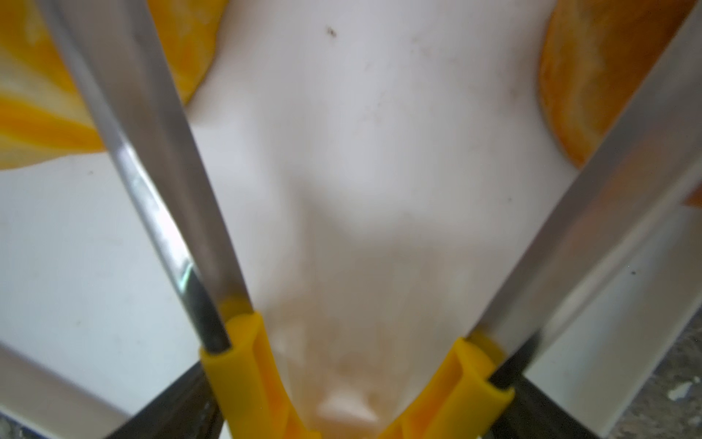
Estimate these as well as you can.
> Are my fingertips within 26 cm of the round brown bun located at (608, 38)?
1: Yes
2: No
1
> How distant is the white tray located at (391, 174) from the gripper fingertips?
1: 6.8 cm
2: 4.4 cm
1
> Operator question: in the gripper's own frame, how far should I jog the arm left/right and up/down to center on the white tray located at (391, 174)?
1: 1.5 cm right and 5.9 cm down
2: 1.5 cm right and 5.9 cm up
2
